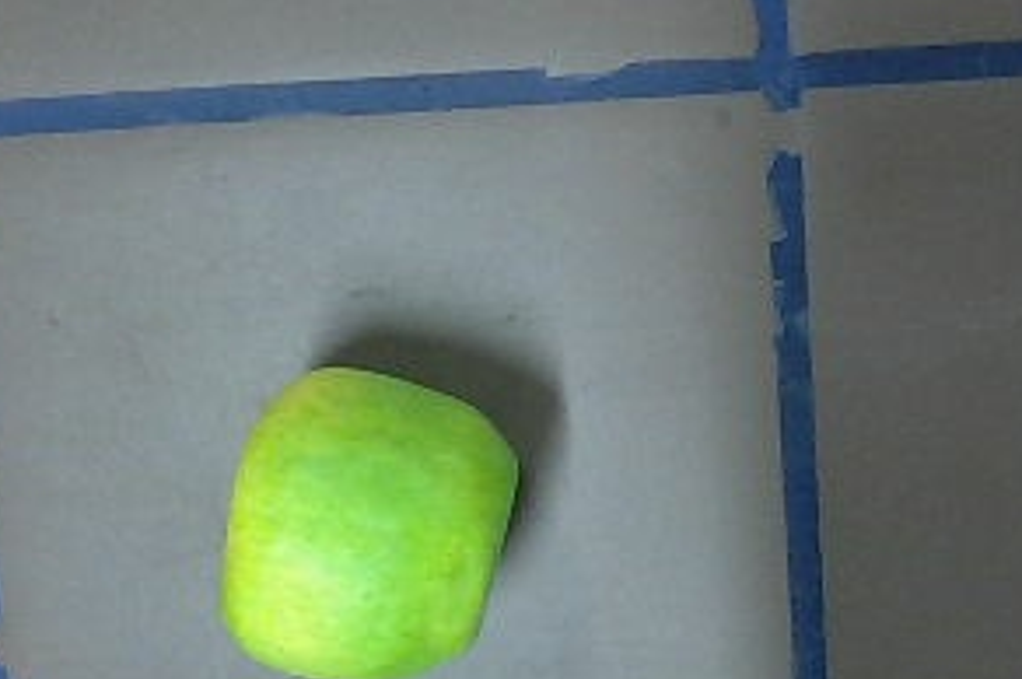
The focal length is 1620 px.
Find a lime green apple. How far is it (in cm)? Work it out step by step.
Pixel: (376, 488)
Edge pixels: (235, 496), (492, 567)
Apparent size = √((492 - 235)² + (567 - 496)²) = 267 px
True size ≈ 6.5 cm
Distance = focal length × true size / apparent size = 1620 × 6.5 / 267 = 39.4 cm
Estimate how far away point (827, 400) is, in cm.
45.4
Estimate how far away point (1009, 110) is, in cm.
43.7
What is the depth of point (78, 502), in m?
0.468
